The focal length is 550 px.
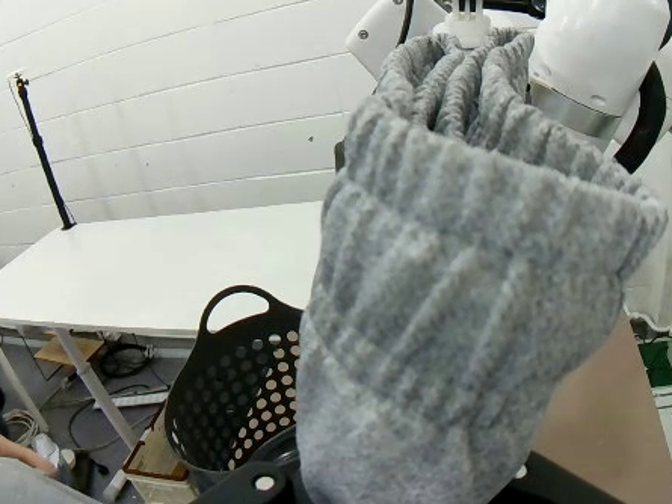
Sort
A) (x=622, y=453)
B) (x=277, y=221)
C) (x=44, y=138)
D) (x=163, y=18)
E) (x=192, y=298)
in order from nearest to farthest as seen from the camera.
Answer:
1. (x=622, y=453)
2. (x=192, y=298)
3. (x=277, y=221)
4. (x=163, y=18)
5. (x=44, y=138)

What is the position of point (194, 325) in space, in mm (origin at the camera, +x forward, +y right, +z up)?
(1044, -278, -145)

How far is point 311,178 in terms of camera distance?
1.80 metres

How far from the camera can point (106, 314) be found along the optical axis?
115.3cm

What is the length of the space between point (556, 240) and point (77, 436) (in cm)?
242.6

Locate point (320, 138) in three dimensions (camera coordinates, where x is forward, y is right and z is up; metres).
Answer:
(1.730, -0.048, 0.366)

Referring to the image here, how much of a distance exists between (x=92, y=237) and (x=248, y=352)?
1.15m

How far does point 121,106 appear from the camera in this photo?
5.948 feet

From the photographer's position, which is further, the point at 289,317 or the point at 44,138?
the point at 44,138

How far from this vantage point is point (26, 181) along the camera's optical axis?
205.0cm

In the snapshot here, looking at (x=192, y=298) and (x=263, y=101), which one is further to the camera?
(x=263, y=101)

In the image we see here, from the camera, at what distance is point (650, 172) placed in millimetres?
1483

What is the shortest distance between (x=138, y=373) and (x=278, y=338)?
1.82 meters

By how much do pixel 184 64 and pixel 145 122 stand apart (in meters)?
0.27

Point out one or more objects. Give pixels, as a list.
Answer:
- gathered waistband (453, 293)

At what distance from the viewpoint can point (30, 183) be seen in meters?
2.05

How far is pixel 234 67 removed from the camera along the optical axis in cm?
167.5

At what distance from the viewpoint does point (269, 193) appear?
1853mm
